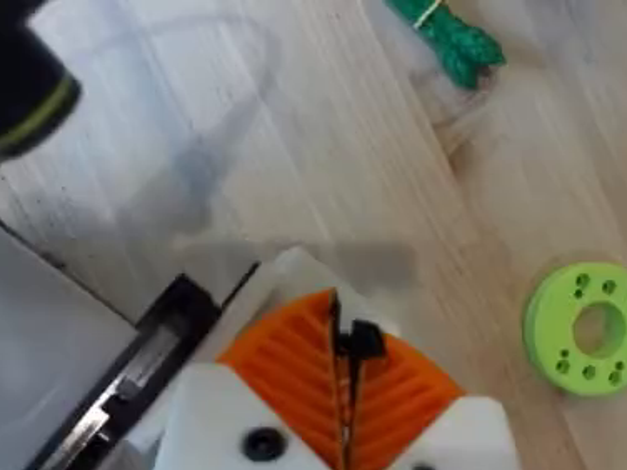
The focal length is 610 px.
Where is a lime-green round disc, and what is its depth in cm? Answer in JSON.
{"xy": [586, 285], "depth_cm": 39.6}
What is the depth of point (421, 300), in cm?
39.9
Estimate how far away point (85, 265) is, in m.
0.367
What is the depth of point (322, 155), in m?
0.384
